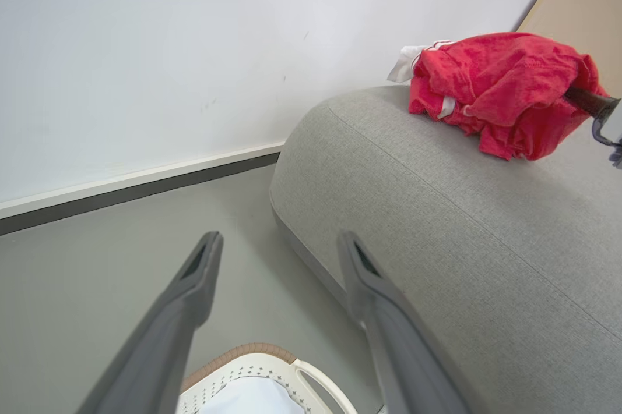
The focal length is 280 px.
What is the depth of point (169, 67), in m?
0.496
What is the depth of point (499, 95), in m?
0.325
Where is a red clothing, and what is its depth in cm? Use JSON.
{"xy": [494, 81], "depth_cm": 33.9}
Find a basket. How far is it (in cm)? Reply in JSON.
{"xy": [262, 367], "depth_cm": 36.1}
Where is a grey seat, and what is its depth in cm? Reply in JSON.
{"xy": [453, 227], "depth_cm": 33.5}
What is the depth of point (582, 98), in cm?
31.0
